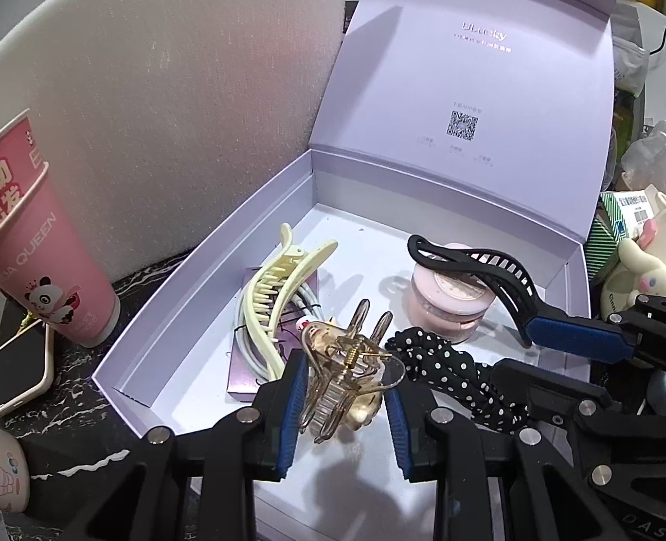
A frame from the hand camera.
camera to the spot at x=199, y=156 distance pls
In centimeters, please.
19.3cm
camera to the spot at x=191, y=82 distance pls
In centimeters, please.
15.4cm
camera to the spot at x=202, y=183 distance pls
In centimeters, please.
20.8cm
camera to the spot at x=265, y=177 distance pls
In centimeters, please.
23.2cm
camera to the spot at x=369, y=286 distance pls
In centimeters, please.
20.6cm
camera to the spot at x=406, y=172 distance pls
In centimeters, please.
20.0cm
